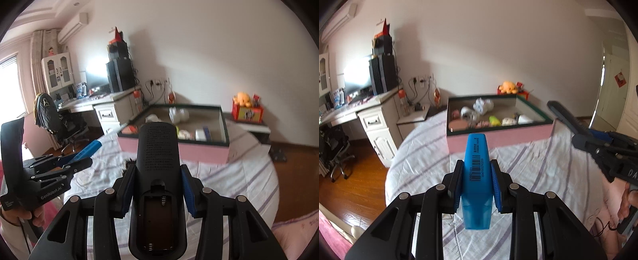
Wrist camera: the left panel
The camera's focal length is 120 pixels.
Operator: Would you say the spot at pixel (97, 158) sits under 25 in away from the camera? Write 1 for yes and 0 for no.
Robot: 1
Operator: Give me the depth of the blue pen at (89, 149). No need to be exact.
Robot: The camera is 19 cm from the blue pen at (89, 149).
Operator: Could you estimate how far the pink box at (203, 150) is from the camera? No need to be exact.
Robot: The camera is 25 cm from the pink box at (203, 150).
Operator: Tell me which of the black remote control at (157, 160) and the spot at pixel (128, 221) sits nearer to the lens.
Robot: Going with the black remote control at (157, 160).
